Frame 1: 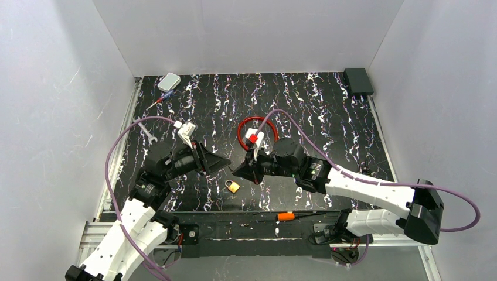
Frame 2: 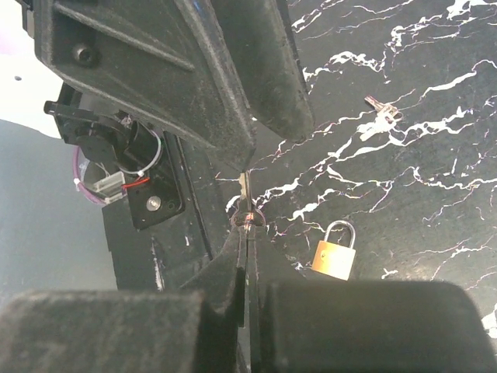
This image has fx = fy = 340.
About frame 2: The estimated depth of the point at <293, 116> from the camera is 14 cm.
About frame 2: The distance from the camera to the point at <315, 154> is 38 cm.
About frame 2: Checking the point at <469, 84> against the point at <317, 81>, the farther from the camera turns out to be the point at <317, 81>.
